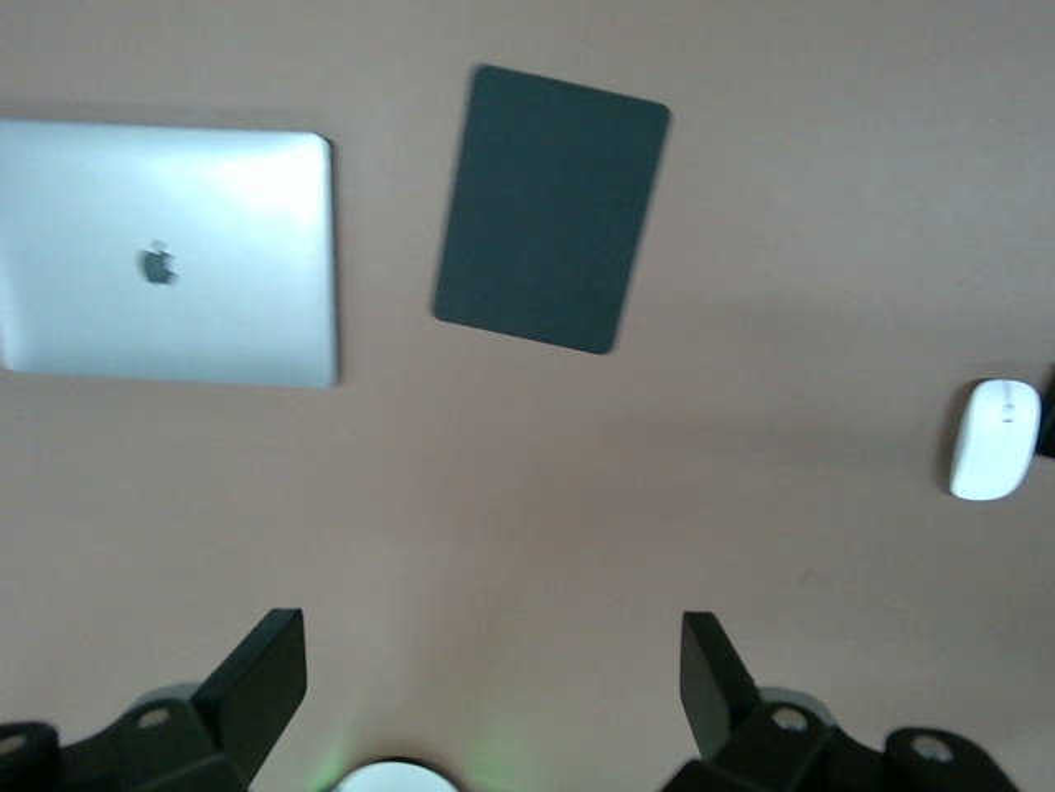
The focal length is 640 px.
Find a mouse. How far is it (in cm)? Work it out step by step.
Position in the image: (1001, 416)
Opposite edges: (982, 498), (1011, 380)
Size in pixels = sqrt((1011 - 982)^2 + (498 - 380)^2) = 122 px
Real size: about 10.9 cm
Distance from the camera = focal length * real size / size in pixels = 640 * 10.9 / 122 = 57.2 cm
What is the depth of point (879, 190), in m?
0.523
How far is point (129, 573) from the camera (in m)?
0.634
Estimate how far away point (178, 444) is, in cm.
59.6
